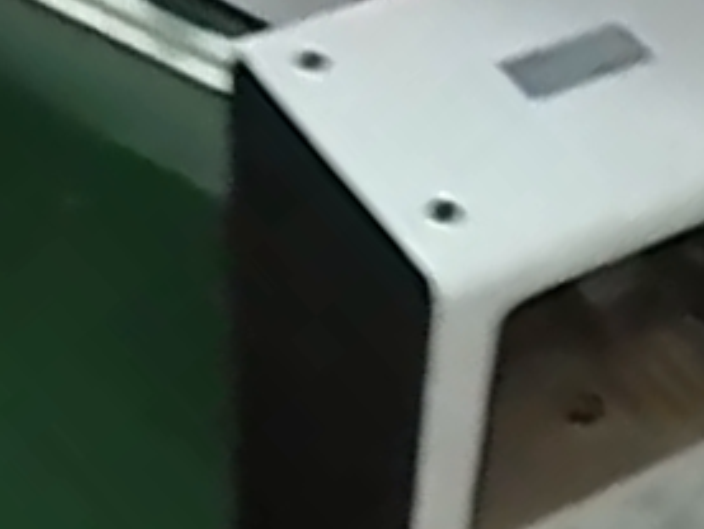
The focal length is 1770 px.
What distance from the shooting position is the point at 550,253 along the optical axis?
1.842 ft

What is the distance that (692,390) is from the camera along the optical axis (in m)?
0.707

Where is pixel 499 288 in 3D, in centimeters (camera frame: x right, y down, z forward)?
(4.6, 0.8, 55.4)

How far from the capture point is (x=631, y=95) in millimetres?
605

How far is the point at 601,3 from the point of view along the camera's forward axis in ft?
2.081

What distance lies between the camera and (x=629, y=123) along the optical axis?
597mm

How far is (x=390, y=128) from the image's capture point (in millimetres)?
589

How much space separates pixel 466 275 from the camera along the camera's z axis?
0.548 metres

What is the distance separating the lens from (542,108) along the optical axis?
0.600 meters

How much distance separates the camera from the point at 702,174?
586 mm

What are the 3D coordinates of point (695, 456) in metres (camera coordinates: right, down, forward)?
(0.137, 0.076, 0.701)

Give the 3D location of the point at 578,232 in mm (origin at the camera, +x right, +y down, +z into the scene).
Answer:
(73, -10, 567)

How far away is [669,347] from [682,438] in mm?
40
